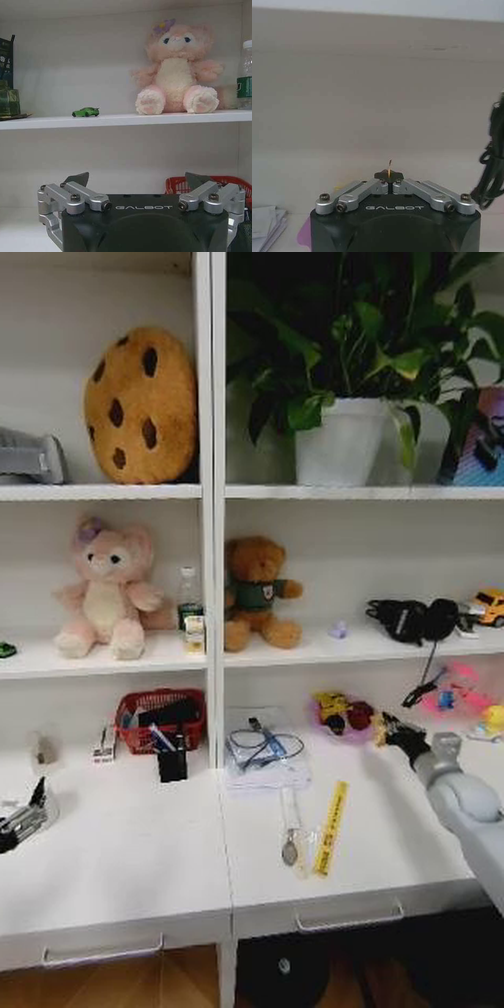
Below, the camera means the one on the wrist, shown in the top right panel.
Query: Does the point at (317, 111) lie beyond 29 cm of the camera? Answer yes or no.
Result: Yes
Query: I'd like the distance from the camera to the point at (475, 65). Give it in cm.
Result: Approx. 44.0 cm
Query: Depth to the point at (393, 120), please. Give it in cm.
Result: Approx. 46.2 cm
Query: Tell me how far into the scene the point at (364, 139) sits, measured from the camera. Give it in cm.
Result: Approx. 46.6 cm
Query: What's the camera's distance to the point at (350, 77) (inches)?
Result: Approx. 17.3 in
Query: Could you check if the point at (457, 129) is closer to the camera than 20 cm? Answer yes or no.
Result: No
